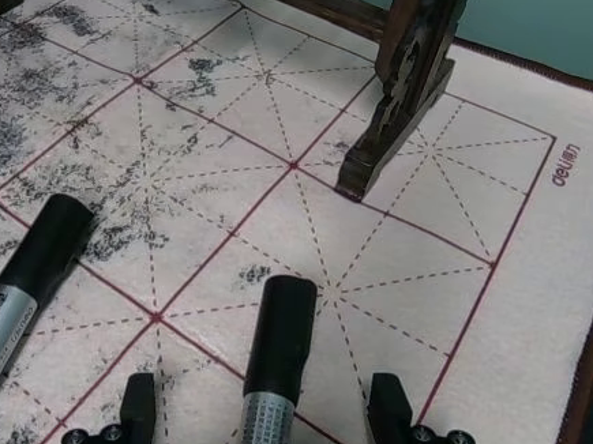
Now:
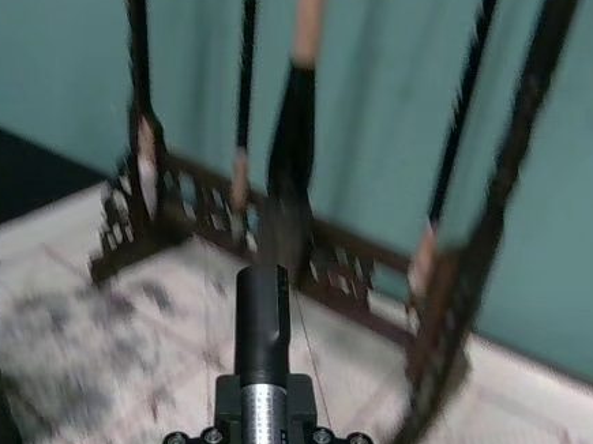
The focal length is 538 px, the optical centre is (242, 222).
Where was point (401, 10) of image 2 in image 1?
out of view
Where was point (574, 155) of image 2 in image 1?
out of view
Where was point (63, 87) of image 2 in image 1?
out of view
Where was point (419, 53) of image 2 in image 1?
out of view
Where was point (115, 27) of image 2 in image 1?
out of view
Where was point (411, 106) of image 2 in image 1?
out of view
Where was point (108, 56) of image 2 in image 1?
out of view
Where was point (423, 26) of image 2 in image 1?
out of view
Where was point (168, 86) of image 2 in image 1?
out of view
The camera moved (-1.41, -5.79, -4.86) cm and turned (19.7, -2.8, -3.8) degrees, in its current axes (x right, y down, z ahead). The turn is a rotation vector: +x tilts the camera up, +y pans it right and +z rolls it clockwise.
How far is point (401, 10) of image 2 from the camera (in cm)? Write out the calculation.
In image 1: out of view, so can't triangulate
Depth by eye ≈ 34.8 cm
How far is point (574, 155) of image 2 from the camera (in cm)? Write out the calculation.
In image 1: out of view, so can't triangulate
Depth by eye ≈ 32.1 cm
